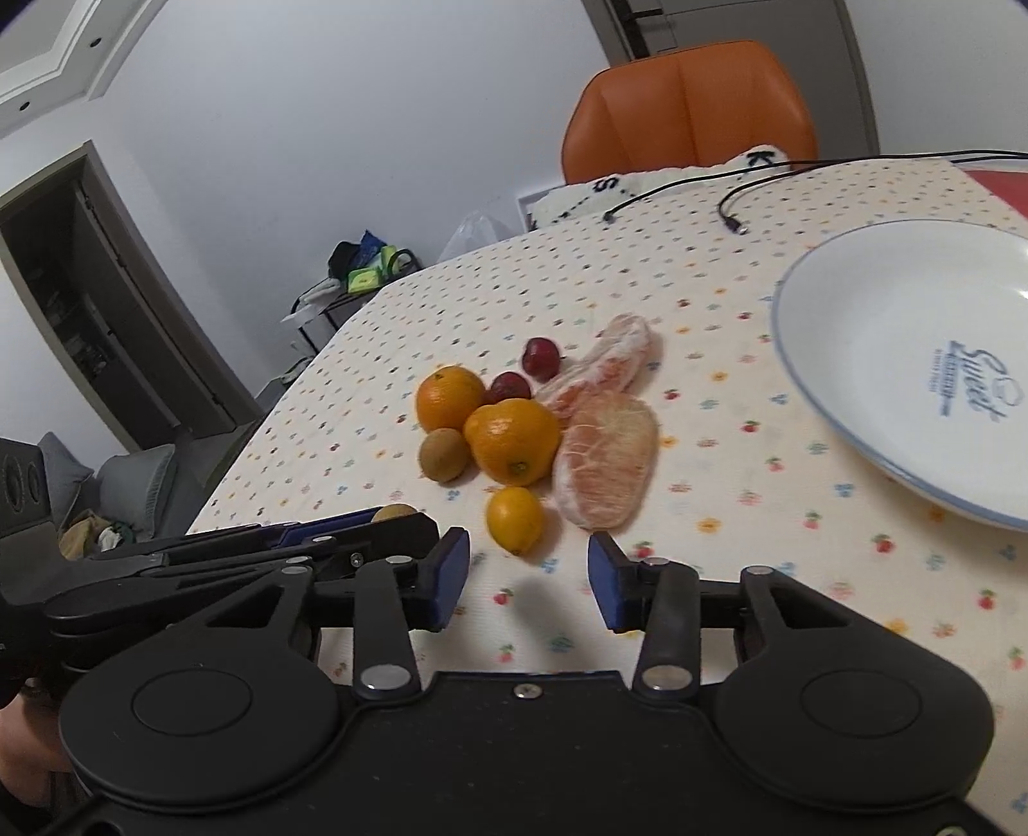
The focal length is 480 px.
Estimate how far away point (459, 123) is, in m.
1.491
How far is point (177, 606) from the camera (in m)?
0.090
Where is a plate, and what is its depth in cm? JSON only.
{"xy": [901, 323], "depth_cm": 18.3}
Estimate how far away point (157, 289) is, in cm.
203.2
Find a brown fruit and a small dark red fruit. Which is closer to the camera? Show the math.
Brown fruit: pixel (444, 454), depth ≈ 23.5 cm
Small dark red fruit: pixel (540, 358), depth ≈ 26.8 cm
Depths: 23.5 < 26.8
Answer: brown fruit
